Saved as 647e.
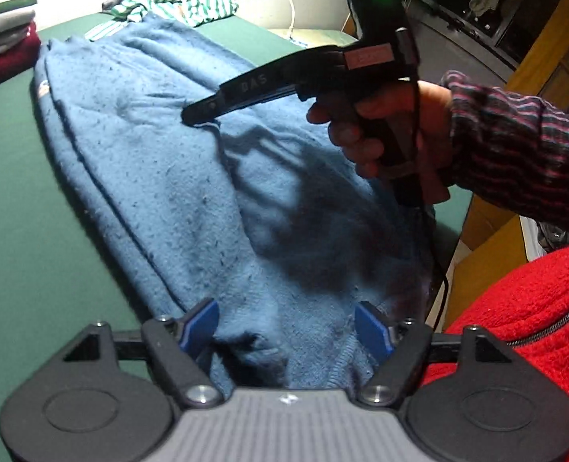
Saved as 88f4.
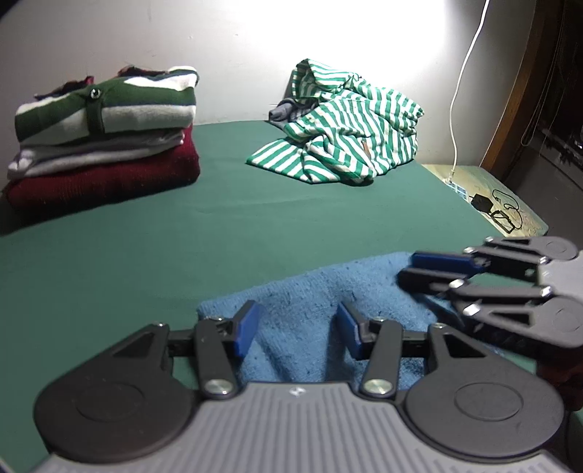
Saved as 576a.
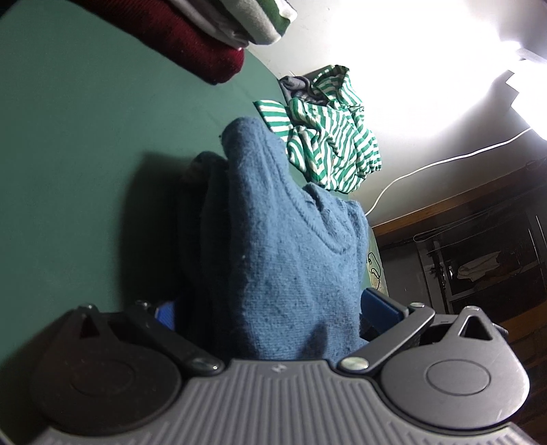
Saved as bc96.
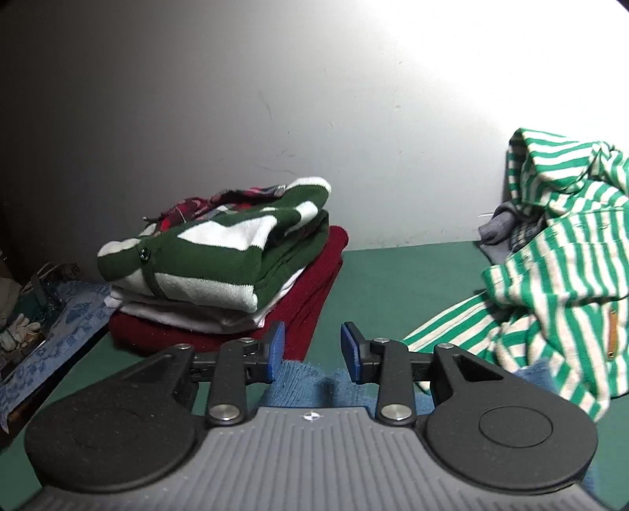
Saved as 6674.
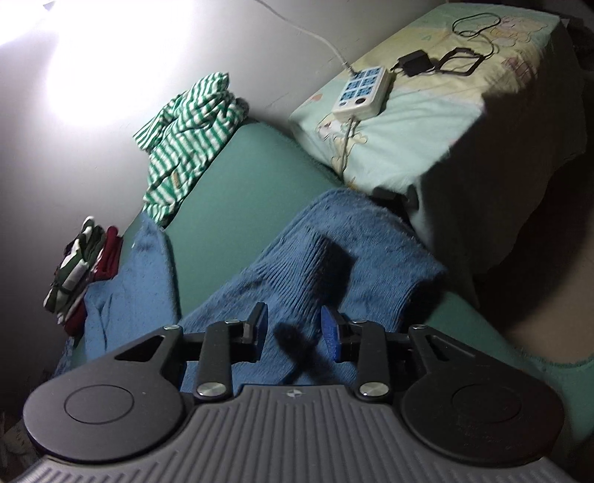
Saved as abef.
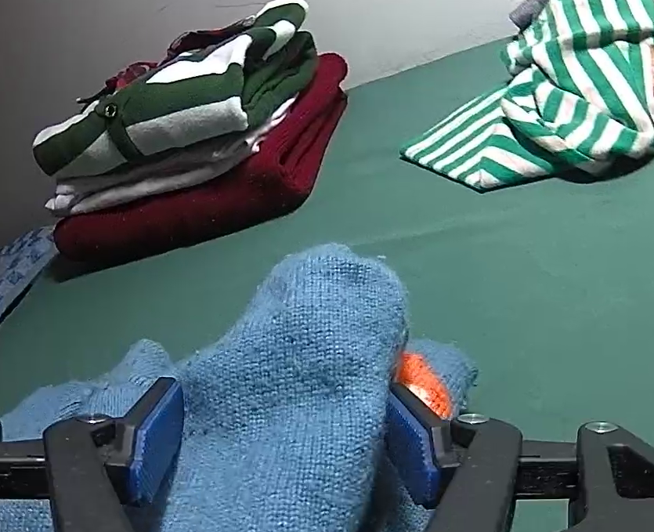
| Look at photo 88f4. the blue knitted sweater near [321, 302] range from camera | 16 centimetres |
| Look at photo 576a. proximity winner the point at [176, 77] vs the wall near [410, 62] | the point at [176, 77] |
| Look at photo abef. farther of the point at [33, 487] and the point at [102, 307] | the point at [102, 307] |
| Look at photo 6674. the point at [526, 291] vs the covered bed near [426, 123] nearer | the covered bed near [426, 123] |
